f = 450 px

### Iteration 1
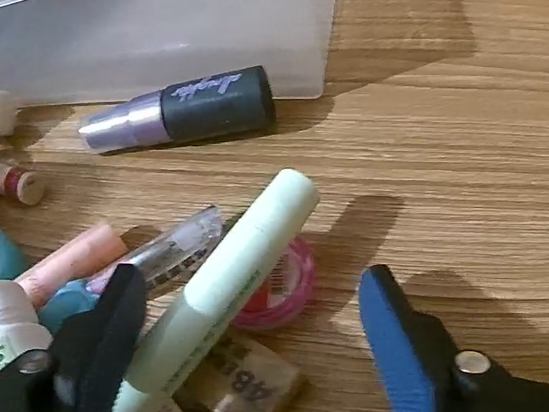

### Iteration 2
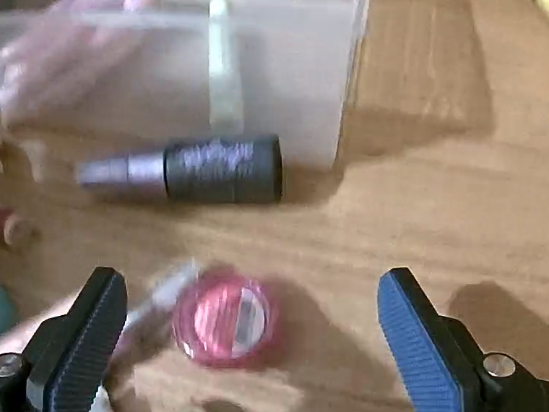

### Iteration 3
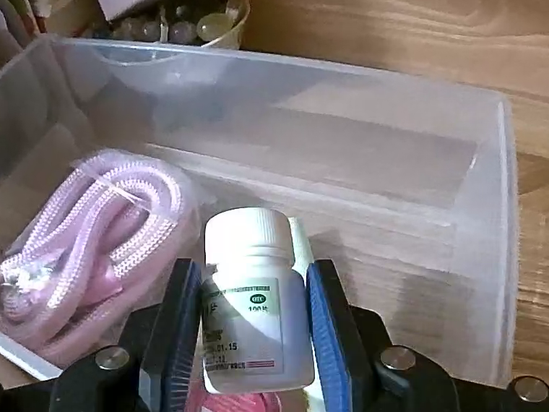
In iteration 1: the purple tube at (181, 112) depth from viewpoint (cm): 18.0
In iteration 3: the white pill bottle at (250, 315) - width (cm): 2.5
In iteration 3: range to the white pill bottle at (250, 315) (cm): 10.1
